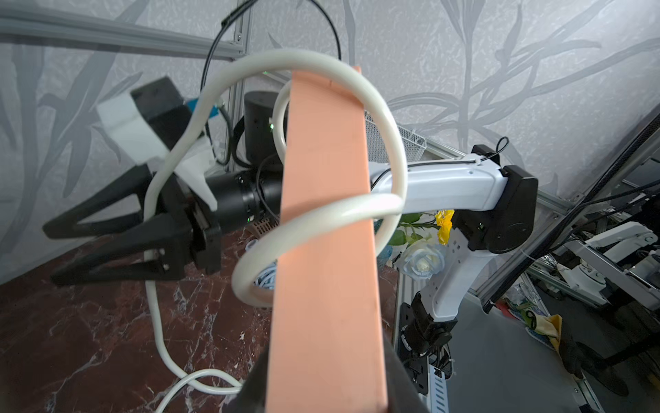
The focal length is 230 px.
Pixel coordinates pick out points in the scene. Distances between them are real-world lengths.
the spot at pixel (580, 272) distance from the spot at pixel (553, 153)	33.5 inches
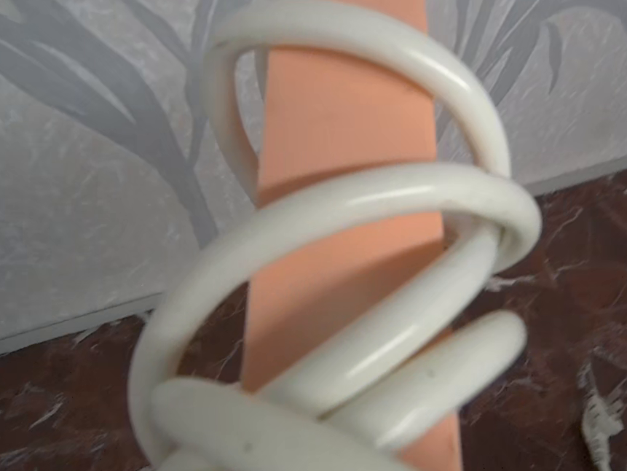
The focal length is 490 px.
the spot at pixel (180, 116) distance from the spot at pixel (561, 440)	18.0 inches
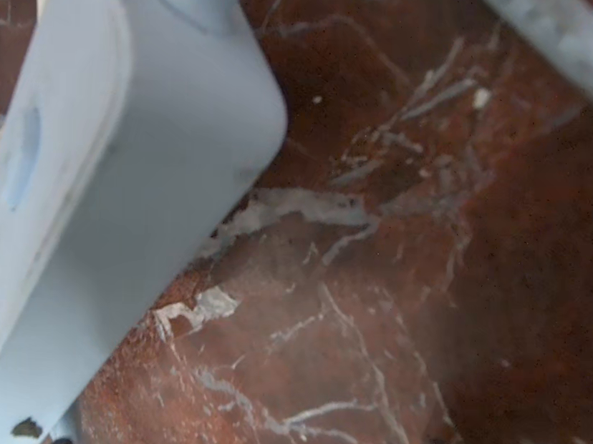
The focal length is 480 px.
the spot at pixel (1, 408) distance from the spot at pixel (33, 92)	2.7 inches
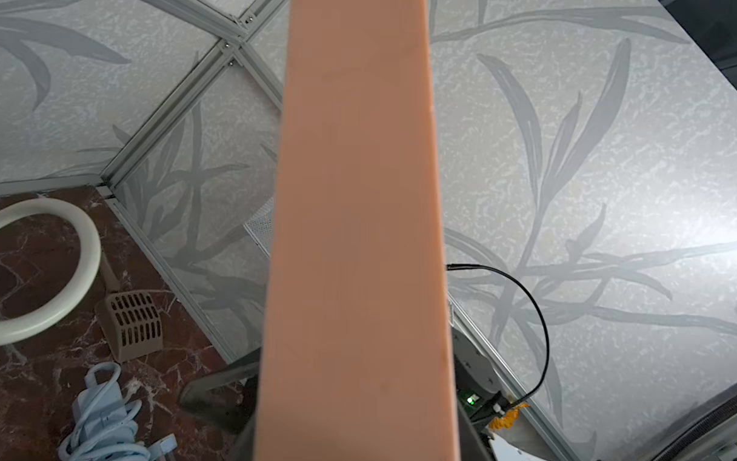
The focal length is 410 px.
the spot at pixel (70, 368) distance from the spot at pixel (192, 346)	8.1 inches
